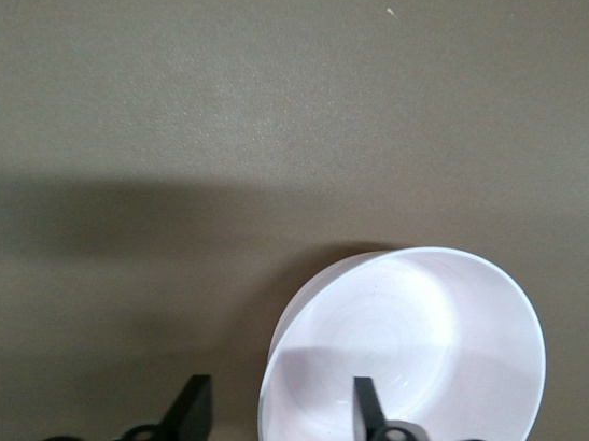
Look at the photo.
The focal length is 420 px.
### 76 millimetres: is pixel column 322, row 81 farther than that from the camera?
yes

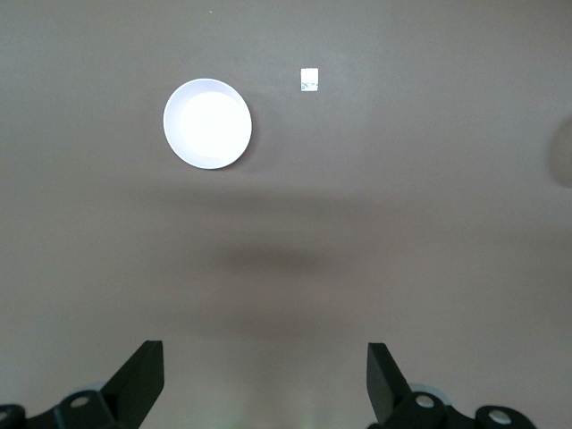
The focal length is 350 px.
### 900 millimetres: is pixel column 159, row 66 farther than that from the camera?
no

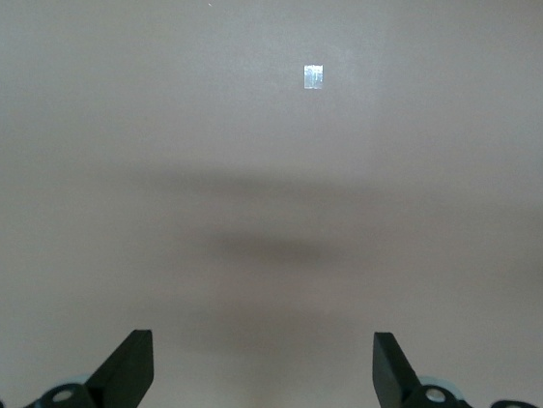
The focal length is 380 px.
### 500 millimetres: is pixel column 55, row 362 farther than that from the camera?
yes

